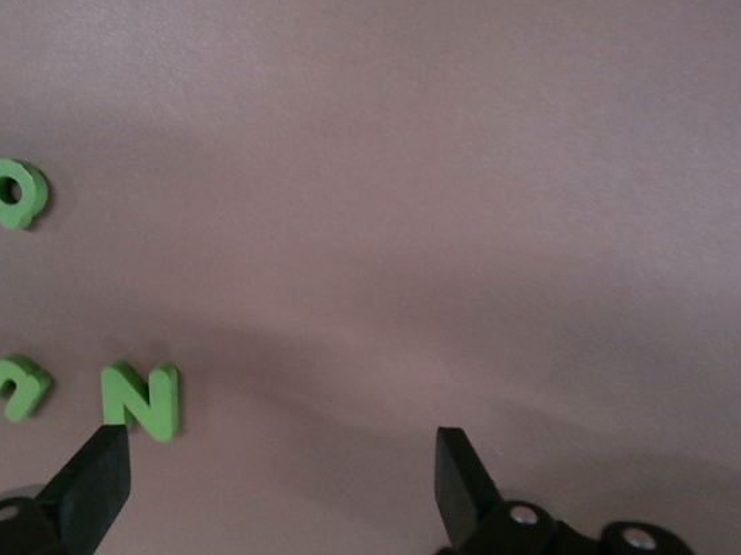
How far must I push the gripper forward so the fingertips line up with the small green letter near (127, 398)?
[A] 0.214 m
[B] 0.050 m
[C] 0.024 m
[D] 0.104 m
B

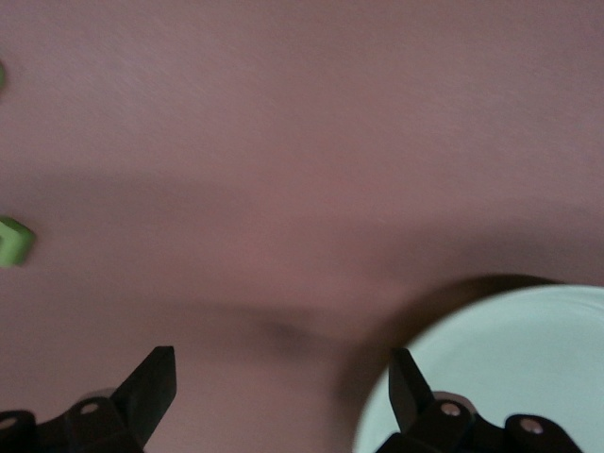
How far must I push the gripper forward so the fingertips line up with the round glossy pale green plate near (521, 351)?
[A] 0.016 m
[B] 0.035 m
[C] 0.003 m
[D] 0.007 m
B

